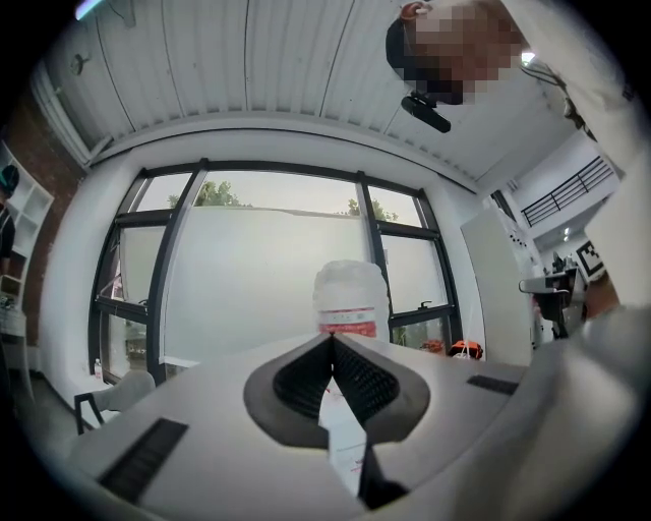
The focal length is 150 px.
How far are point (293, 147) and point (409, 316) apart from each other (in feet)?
5.928

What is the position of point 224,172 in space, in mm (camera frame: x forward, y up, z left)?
(1255, 872, 1035)

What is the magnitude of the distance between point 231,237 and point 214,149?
0.955 m

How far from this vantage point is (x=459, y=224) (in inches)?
49.94

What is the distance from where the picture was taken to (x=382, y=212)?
151.3 cm

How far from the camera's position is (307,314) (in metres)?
1.023

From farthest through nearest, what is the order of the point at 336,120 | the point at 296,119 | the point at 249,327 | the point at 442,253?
the point at 442,253, the point at 336,120, the point at 296,119, the point at 249,327

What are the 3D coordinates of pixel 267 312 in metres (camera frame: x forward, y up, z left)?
(0.967, -0.366, 0.406)

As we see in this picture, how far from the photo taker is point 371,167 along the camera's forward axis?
1.468 m

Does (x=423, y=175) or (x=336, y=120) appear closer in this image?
(x=336, y=120)

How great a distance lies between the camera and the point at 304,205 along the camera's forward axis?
4.332ft

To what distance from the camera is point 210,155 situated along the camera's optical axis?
1128 mm

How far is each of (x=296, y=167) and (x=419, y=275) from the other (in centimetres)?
159.8

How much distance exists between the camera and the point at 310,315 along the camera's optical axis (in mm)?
1023

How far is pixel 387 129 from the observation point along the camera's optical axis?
1.271 metres

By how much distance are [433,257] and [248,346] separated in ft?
5.987

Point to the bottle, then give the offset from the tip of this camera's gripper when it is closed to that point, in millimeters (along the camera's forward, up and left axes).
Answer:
[350, 296], offset (353, -63, -64)

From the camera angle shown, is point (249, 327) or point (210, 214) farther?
point (210, 214)
